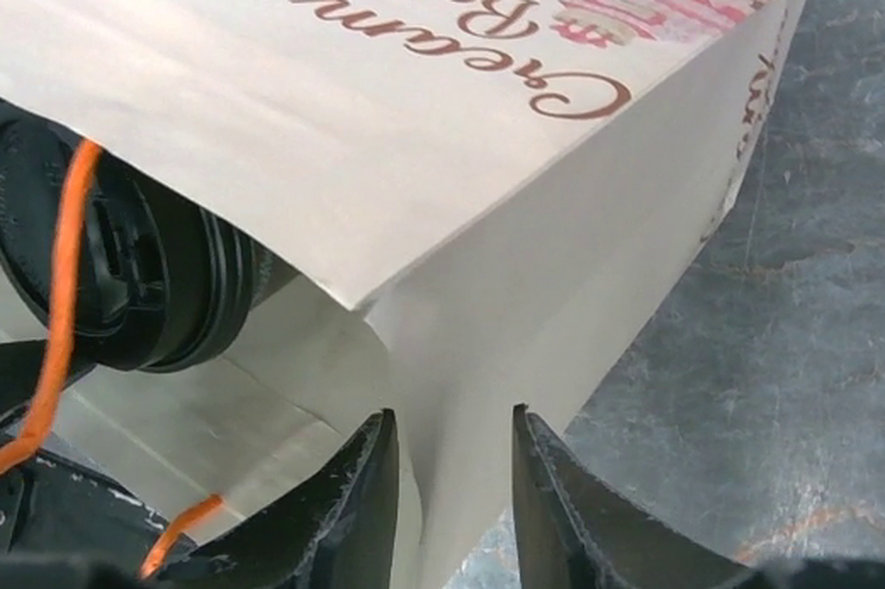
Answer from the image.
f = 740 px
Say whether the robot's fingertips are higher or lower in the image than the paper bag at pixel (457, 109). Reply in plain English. The robot's fingertips are lower in the image.
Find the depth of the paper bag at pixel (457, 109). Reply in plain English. It's 0.153 metres away.
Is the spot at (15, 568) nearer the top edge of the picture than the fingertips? No.
